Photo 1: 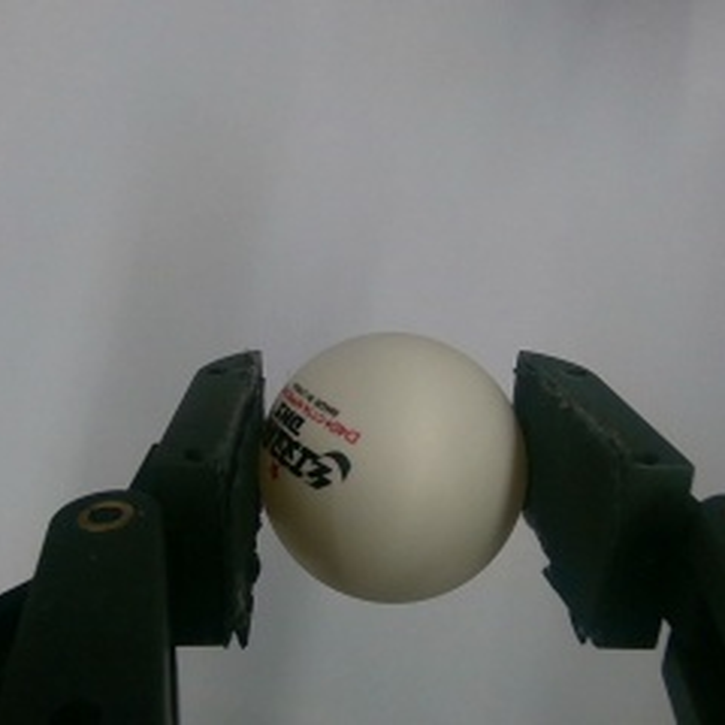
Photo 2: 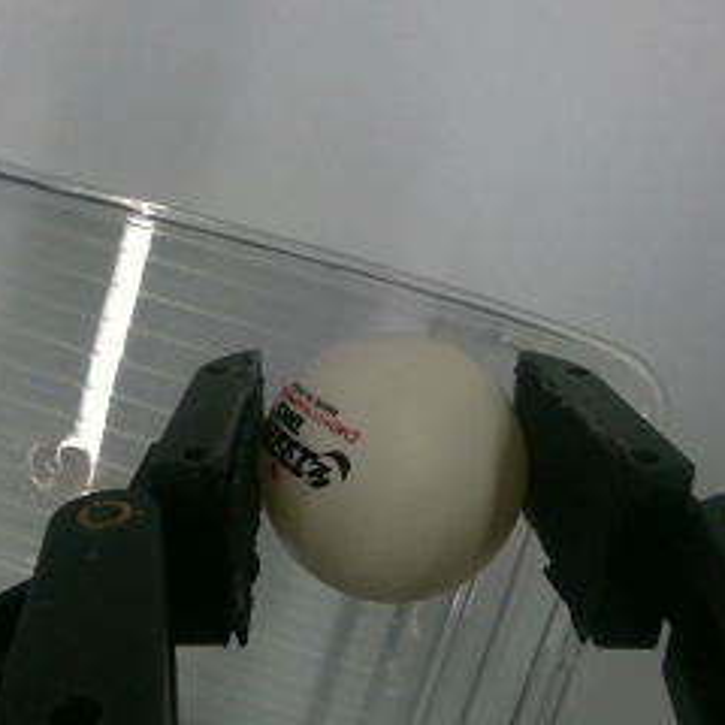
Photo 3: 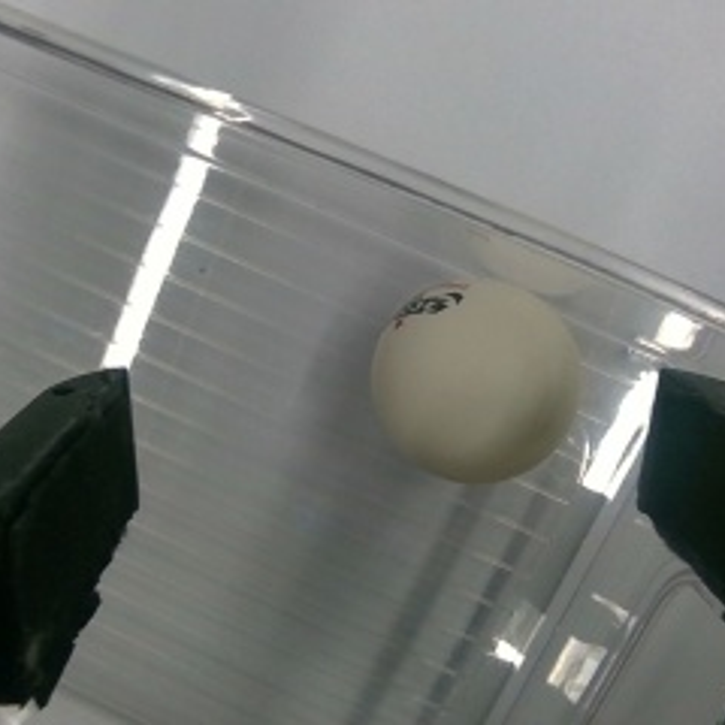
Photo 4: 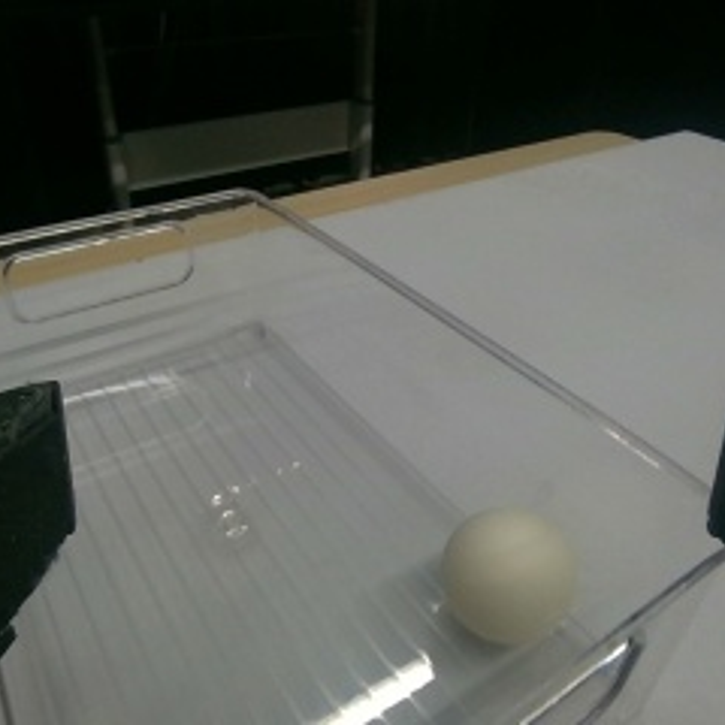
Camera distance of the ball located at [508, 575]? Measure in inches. 7.4 inches
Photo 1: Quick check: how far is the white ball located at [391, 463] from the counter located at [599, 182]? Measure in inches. 9.2 inches
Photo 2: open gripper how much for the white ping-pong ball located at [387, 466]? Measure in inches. 1.3 inches
